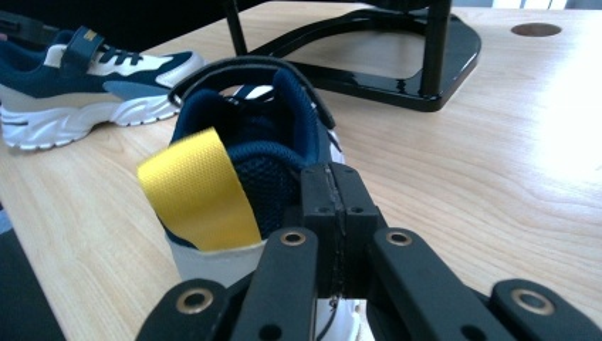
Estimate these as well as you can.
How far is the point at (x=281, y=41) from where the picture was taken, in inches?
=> 17.2 inches.
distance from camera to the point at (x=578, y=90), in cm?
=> 26.2 centimetres.
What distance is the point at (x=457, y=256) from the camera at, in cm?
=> 16.3 centimetres.
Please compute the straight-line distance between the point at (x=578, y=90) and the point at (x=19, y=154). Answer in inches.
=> 21.5 inches.
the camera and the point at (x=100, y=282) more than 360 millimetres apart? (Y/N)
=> N.
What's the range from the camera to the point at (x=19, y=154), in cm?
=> 32.9 centimetres.
